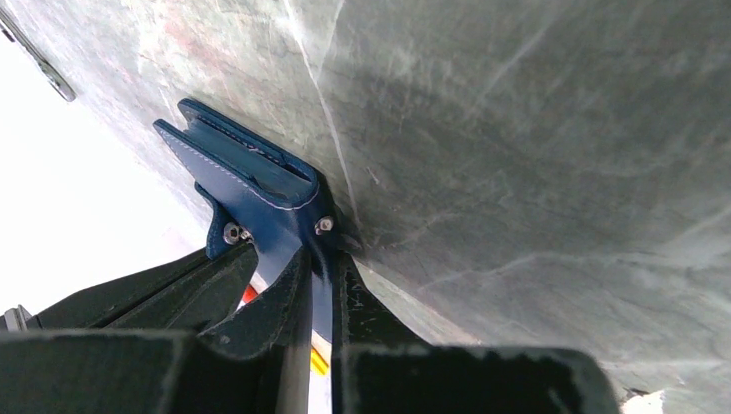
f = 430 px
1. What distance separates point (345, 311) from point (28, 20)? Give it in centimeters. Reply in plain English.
As the crow flies, point (345, 311) to point (28, 20) is 34.5 cm.
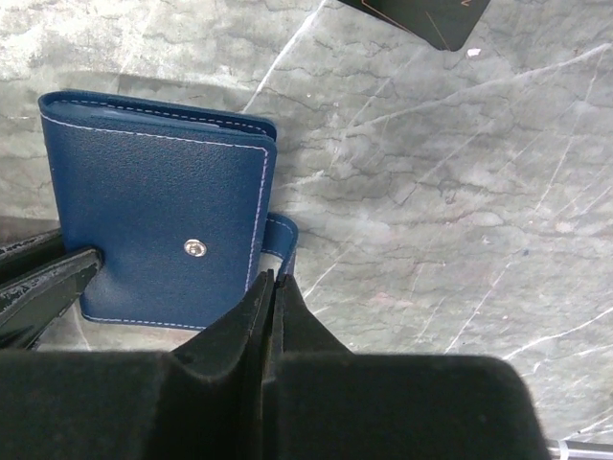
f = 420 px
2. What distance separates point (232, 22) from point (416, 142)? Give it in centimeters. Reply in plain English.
As the crow flies, point (232, 22) to point (416, 142) is 7.9 cm.
